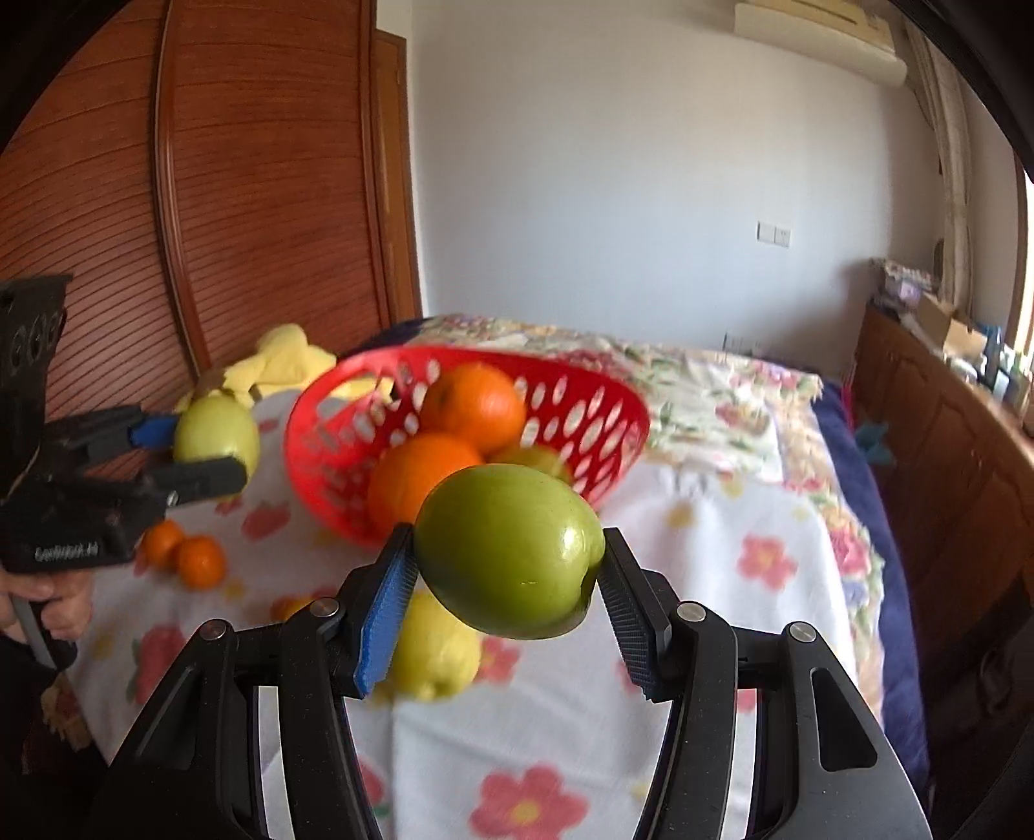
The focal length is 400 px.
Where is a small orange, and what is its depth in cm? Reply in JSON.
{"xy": [475, 404], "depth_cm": 27.7}
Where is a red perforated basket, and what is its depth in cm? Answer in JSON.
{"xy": [583, 412], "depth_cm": 31.3}
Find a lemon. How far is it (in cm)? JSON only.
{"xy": [436, 660], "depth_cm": 16.2}
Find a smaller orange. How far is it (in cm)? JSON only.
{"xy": [199, 555], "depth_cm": 21.7}
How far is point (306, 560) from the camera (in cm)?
26.4
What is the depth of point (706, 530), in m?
0.28
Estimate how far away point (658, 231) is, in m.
1.63
